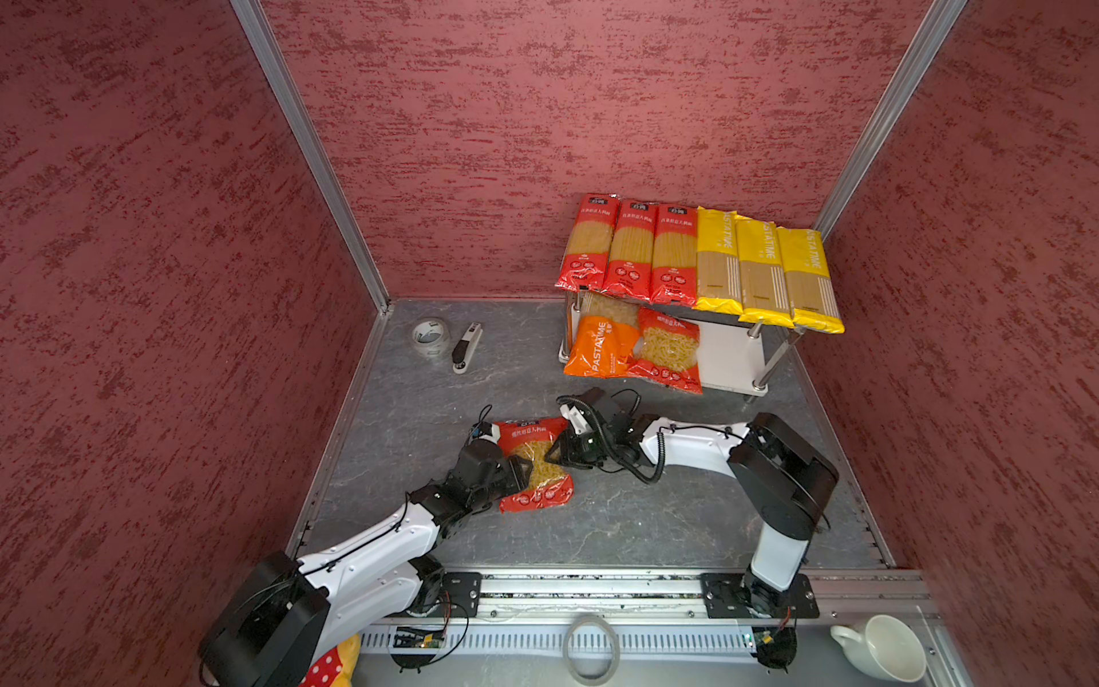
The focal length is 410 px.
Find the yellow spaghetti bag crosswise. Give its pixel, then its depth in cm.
(719, 268), 78.0 cm
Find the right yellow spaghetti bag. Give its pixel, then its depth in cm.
(811, 295), 73.6 cm
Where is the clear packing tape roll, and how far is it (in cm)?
(430, 335), 114.2 cm
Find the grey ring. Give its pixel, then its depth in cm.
(595, 618), 74.2 cm
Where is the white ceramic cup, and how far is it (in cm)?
(884, 646), 70.5 cm
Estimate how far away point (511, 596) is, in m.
0.767
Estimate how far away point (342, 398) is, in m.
1.063
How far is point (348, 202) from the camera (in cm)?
102.0
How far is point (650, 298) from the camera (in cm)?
73.6
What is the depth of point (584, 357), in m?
0.970
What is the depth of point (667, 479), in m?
0.896
